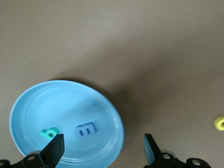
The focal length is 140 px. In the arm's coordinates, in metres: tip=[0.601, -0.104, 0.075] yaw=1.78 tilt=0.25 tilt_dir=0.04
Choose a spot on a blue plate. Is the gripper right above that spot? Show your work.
Blue plate: pixel (24, 105)
Spot straight below the gripper: (108, 110)
Gap right in the image: about -0.145 m
Gap up in the image: about 0.007 m
Image right, in the arm's axes = (cos(yaw), sin(yaw)) = (cos(1.78), sin(1.78)) = (-0.208, 0.978)
Image up, in the arm's axes = (-sin(yaw), cos(yaw)) = (-0.978, -0.208)
Move = gap right * image right + gap up * image up = -0.145 * (-0.208, 0.978) + 0.007 * (-0.978, -0.208) = (0.023, -0.143) m
New position = tip + move = (0.601, -0.104) + (0.023, -0.143) = (0.624, -0.247) m
Distance to move = sqrt(0.023^2 + (-0.143)^2) = 0.145 m
Lined up (within 0.02 m)? 0.145 >= 0.02, so no
